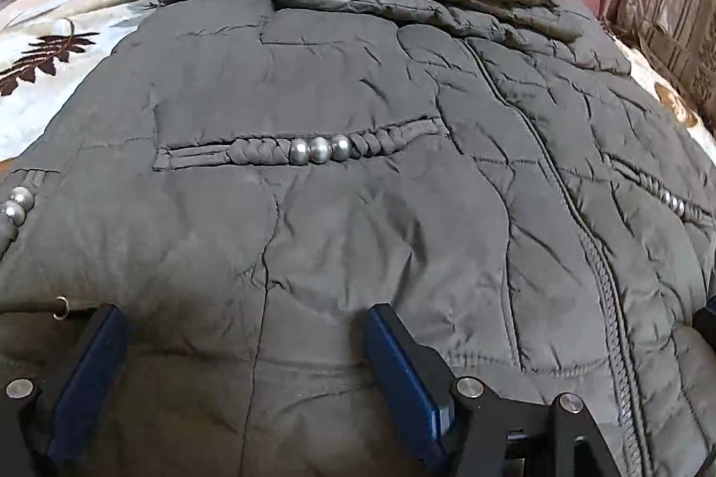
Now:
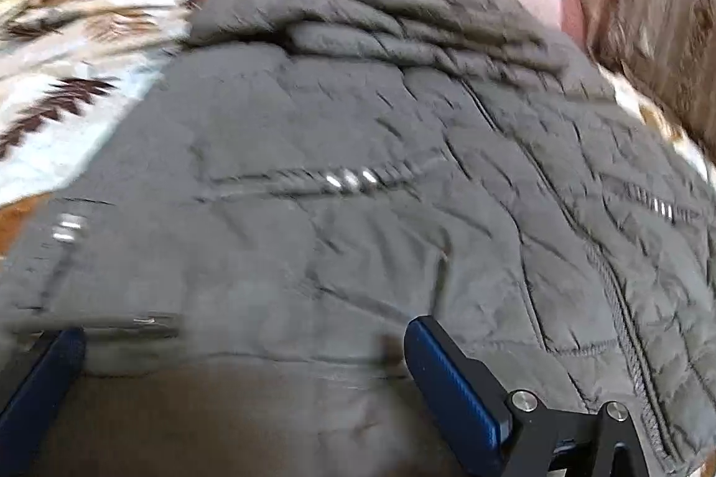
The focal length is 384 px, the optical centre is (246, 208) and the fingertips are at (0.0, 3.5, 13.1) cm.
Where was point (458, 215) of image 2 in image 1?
[439, 197]
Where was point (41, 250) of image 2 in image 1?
out of view
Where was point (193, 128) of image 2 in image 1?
[159, 88]
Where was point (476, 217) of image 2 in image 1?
[461, 201]
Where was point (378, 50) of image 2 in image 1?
[372, 3]
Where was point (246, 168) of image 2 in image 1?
[207, 133]
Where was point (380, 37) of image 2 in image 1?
out of view
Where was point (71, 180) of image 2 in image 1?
[34, 146]
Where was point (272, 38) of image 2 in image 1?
out of view
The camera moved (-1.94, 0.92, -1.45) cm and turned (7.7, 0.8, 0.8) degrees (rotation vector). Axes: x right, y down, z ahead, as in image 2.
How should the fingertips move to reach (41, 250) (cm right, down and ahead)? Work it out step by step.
In image 1: out of view, so can't triangulate
Estimated depth: about 13.6 cm
Right of the camera: about -8.1 cm
Down from the camera: about 1.7 cm
From the fingertips = (right, down, depth) - fingertips = (-8.1, 1.7, 13.6) - (0.0, 3.5, 13.1) = (-8.1, -1.8, 0.5) cm
Is that point where the fingertips would close? no
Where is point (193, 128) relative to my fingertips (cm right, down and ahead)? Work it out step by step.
In image 1: (159, 88)
Lens distortion: too large to triangulate
Estimated depth: about 21.4 cm
Right of the camera = (x - centre x) * depth / focal length = (193 - 246) * 21.4 / 384 = -3.0 cm
Down from the camera = (y - centre y) * depth / focal length = (128 - 208) * 21.4 / 384 = -4.5 cm
From the fingertips = (right, down, depth) - fingertips = (-3.0, -4.5, 21.4) - (0.0, 3.5, 13.1) = (-3.0, -8.0, 8.3) cm
Is that point where the fingertips would close? no
